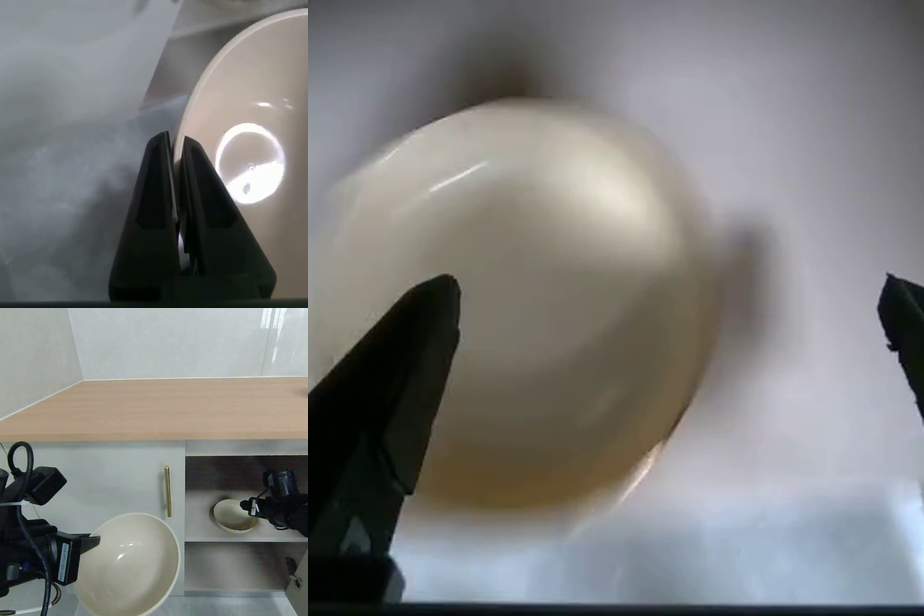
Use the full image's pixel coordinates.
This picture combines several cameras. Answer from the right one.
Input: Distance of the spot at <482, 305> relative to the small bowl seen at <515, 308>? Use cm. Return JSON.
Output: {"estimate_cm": 1.3}
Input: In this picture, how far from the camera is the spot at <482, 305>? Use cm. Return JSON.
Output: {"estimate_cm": 21.3}
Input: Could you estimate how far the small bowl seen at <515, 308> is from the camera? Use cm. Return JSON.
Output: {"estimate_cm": 21.2}
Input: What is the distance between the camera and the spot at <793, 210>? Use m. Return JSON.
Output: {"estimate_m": 0.206}
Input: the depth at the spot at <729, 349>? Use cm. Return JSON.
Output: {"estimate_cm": 19.9}
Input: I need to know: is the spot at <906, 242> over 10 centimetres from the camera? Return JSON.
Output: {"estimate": true}
